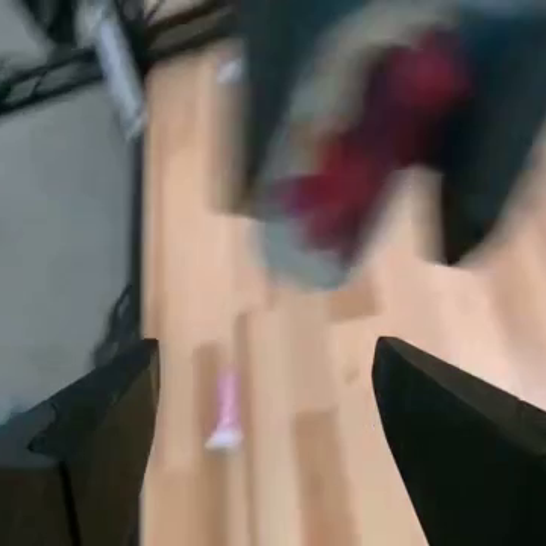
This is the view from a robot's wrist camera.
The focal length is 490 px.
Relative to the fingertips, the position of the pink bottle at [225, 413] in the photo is lower.
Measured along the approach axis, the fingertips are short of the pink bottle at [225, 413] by 26.9 cm.
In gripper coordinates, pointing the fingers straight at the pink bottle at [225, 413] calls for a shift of 1.0 cm to the left and 21.1 cm down.
